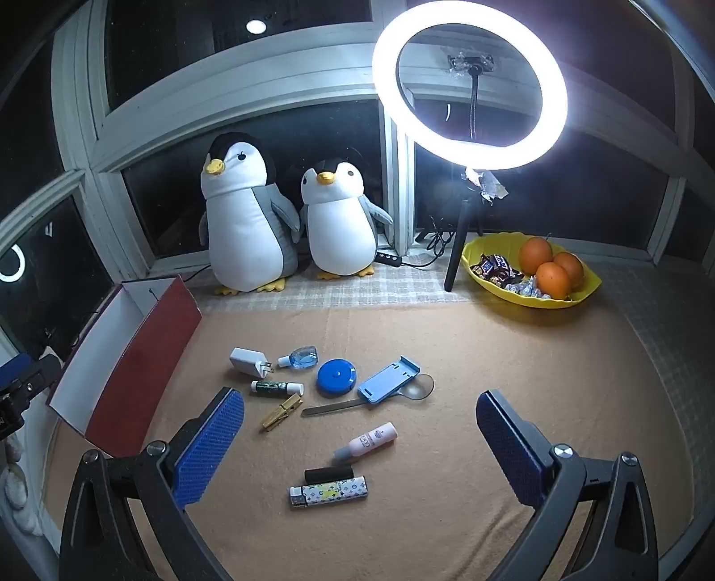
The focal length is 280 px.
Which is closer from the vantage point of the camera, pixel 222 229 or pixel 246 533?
pixel 246 533

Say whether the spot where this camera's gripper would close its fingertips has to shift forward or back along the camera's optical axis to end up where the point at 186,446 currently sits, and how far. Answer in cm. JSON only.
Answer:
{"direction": "back", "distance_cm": 6.2}

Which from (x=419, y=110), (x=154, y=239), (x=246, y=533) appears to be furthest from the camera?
(x=154, y=239)

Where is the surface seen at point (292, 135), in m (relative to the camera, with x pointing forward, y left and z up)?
(0.440, 0.125, 0.330)

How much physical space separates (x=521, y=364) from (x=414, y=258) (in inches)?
11.84

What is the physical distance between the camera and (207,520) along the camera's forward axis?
0.21 metres

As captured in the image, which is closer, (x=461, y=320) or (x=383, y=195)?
(x=461, y=320)

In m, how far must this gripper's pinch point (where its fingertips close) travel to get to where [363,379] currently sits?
0.23

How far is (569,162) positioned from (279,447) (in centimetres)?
74.5

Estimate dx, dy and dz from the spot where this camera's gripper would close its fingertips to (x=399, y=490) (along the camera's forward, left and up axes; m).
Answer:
(0.110, -0.041, -0.152)

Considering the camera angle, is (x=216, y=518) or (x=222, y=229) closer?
(x=216, y=518)

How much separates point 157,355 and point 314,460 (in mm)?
286

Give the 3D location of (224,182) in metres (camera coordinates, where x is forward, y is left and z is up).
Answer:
(0.384, 0.223, 0.209)

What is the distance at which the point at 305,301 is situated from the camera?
474 millimetres

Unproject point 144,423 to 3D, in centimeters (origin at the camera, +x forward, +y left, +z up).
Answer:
(28.5, 31.1, -16.7)

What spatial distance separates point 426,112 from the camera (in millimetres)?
375

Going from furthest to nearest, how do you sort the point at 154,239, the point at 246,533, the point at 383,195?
the point at 154,239 → the point at 383,195 → the point at 246,533

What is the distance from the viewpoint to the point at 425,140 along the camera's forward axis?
35.0cm

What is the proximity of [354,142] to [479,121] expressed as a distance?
239 millimetres

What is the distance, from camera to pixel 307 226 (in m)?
0.47

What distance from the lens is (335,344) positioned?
1.302 ft

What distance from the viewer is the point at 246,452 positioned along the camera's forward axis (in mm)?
278

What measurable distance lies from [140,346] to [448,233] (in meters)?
0.55

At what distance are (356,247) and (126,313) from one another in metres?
0.50

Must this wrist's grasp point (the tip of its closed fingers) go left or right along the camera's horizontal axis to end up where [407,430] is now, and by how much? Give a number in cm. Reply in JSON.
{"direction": "right", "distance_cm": 5.5}

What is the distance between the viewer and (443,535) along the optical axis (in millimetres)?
196

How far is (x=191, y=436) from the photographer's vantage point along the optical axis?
71 mm
